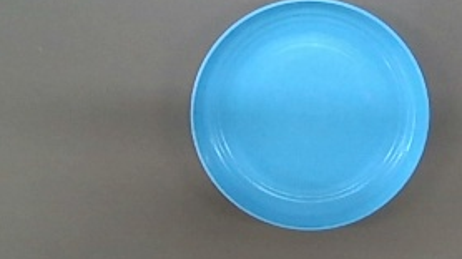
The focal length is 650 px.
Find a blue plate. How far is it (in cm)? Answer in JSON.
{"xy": [311, 92], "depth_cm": 54.9}
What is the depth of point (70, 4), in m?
0.54
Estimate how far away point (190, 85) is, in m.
0.55
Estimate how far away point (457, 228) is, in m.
0.57
